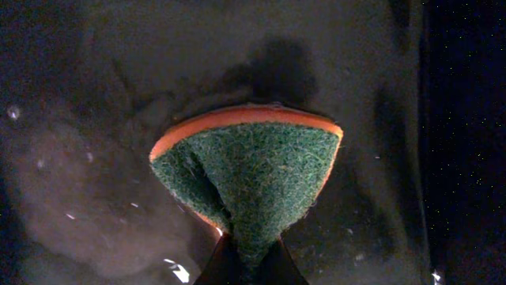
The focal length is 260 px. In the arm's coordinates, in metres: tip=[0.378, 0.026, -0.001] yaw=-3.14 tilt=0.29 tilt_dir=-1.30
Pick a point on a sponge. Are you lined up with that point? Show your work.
Sponge: at (253, 169)
Spot straight below the gripper: (251, 230)
Gap right in the picture ≈ 0.001 m
Gap up in the picture ≈ 0.028 m
Picture right, in the arm's axes = (cos(yaw), sin(yaw)) = (cos(-3.14), sin(-3.14)) = (-1.000, -0.002)
Picture up, in the arm's axes = (-sin(yaw), cos(yaw)) = (0.002, -1.000)
Move = gap right × picture right + gap up × picture up = 0.001 × (-1.000, -0.002) + 0.028 × (0.002, -1.000) = (-0.001, -0.028) m
Goal = tip + move = (0.378, 0.026) + (-0.001, -0.028) = (0.377, -0.002) m
Length of the move = √((-0.001)² + (-0.028)²) = 0.028 m
Lined up (within 0.02 m)? 0.028 ≥ 0.02, so no
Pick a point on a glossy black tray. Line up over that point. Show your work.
Glossy black tray: at (96, 95)
Spot straight below the gripper: (251, 230)
Gap right in the picture ≈ -0.055 m
Gap up in the picture ≈ 0.050 m
Picture right, in the arm's axes = (cos(yaw), sin(yaw)) = (cos(-3.14), sin(-3.14)) = (-1.000, -0.002)
Picture up, in the arm's axes = (-sin(yaw), cos(yaw)) = (0.002, -1.000)
Move = gap right × picture right + gap up × picture up = -0.055 × (-1.000, -0.002) + 0.050 × (0.002, -1.000) = (0.055, -0.050) m
Goal = tip + move = (0.378, 0.026) + (0.055, -0.050) = (0.433, -0.024) m
Length of the move = √(0.055² + (-0.050)²) = 0.074 m
Already lined up (within 0.02 m)? 0.074 ≥ 0.02, so no
